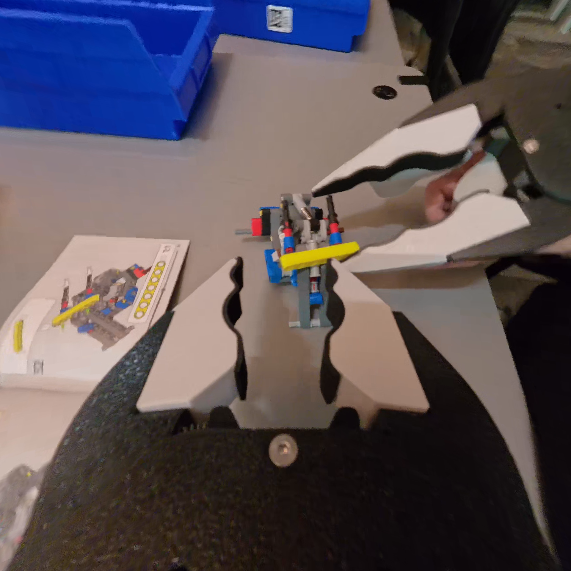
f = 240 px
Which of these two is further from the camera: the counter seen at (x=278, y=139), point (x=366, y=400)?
Ranking the counter seen at (x=278, y=139) and point (x=366, y=400) by depth, the farther comes out as the counter seen at (x=278, y=139).
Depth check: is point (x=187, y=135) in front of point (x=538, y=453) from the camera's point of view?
nope
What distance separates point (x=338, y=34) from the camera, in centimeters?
The distance between the lens and point (x=338, y=34) is 42.3 cm.
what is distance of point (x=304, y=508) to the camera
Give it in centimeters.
The camera's distance to point (x=304, y=508) comes out to 4.2 cm.
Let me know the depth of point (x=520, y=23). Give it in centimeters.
The camera sees point (x=520, y=23) at a depth of 230.7 cm.
